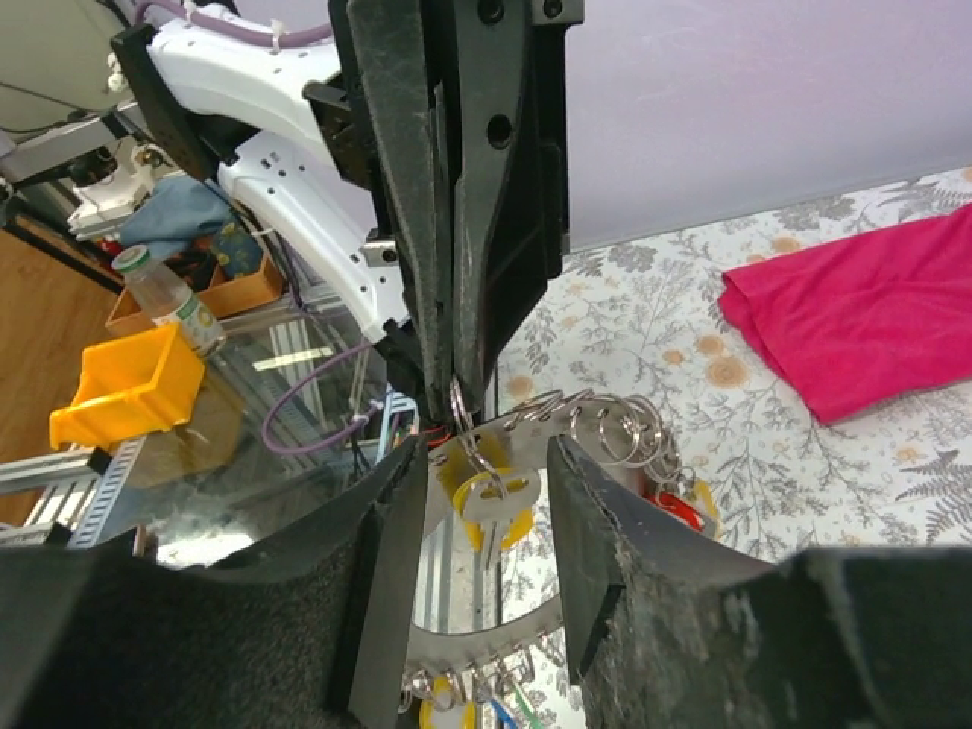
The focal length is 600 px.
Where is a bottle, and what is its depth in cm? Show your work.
Position in the image: (167, 299)
Edge pixels: (121, 254), (215, 348)
Size in the image = √((215 − 121)² + (348 − 254)²) = 133 px
Actual size ≈ 16.5 cm
Distance = focal length × actual size / size in the image = 600 × 16.5 / 133 = 74.4 cm
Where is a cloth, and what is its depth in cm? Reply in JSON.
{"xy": [861, 318], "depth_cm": 56.2}
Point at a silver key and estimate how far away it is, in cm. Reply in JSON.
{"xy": [491, 509], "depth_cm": 17.4}
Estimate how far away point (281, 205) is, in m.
0.49
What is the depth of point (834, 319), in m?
0.57
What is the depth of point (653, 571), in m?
0.07
